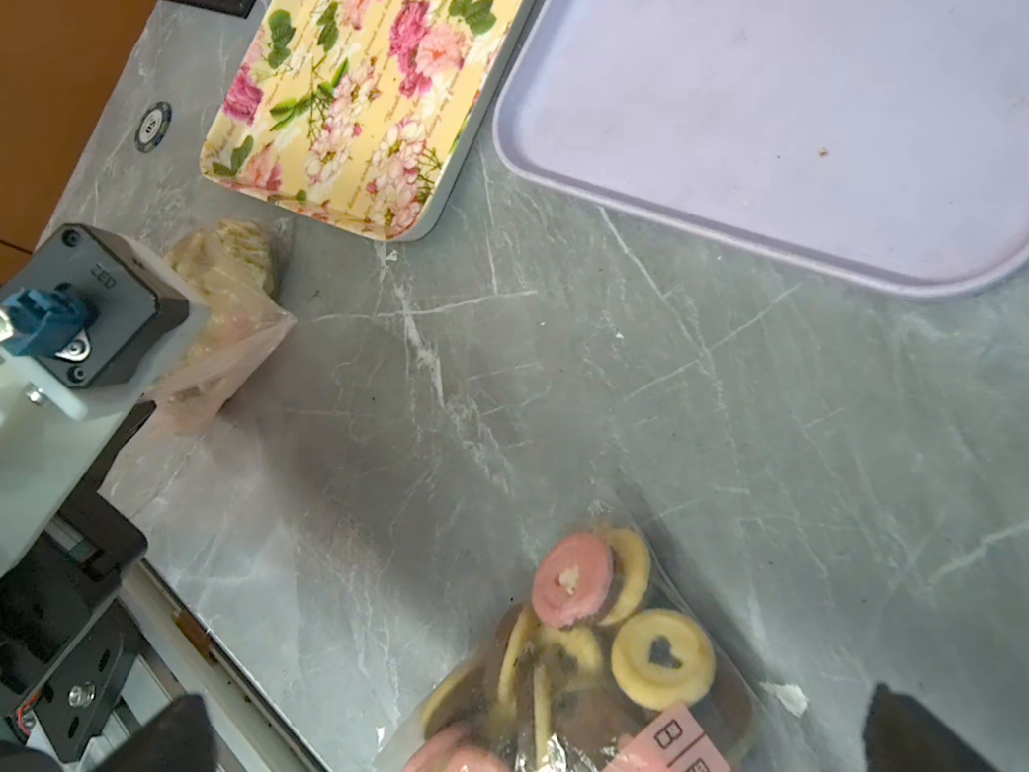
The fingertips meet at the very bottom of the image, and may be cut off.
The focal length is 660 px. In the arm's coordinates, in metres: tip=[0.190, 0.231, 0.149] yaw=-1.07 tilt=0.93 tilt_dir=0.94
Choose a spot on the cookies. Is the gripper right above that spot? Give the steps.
Cookies: pixel (658, 655)
Where the gripper would land: (762, 671)
Error right in the picture ≈ -0.024 m
Error up in the picture ≈ 0.004 m
Picture right, in the arm's axes = (cos(yaw), sin(yaw)) = (cos(-1.07), sin(-1.07)) = (0.480, -0.877)
Picture up, in the arm's axes = (-sin(yaw), cos(yaw)) = (0.877, 0.480)
Move = error right × picture right + error up × picture up = -0.024 × (0.480, -0.877) + 0.004 × (0.877, 0.480) = (-0.008, 0.023) m
New position = tip + move = (0.190, 0.231) + (-0.008, 0.023) = (0.182, 0.254) m
Length of the move = √((-0.008)² + 0.023²) = 0.024 m
Lined up (within 0.02 m)? 0.024 ≥ 0.02, so no
